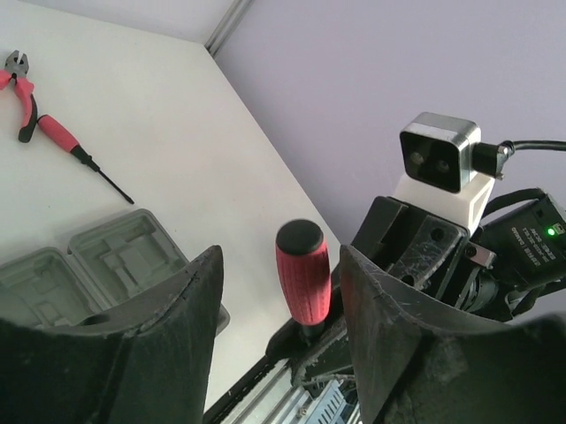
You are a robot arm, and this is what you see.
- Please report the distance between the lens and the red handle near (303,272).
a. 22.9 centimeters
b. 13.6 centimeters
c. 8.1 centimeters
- b.
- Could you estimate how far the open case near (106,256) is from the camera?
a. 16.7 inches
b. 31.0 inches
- a.
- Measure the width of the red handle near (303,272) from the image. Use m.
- 0.021 meters
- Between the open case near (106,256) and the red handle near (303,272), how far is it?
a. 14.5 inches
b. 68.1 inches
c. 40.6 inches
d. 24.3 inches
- a.
